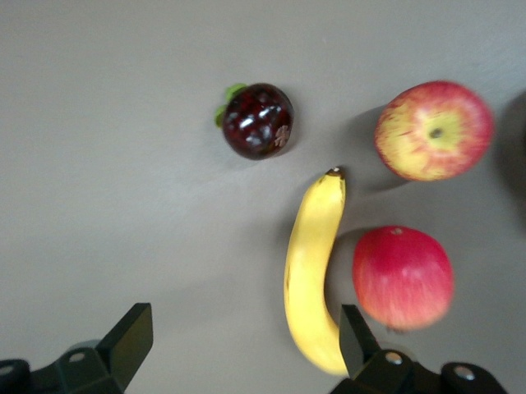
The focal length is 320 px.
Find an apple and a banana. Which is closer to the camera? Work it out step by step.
Apple: at (435, 130), depth ≈ 21.4 cm
Banana: at (312, 272), depth ≈ 26.8 cm
Comparison: 21.4 < 26.8
Closer: apple
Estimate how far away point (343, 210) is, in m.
0.292
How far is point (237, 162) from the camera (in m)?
0.299
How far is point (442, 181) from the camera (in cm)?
27.7
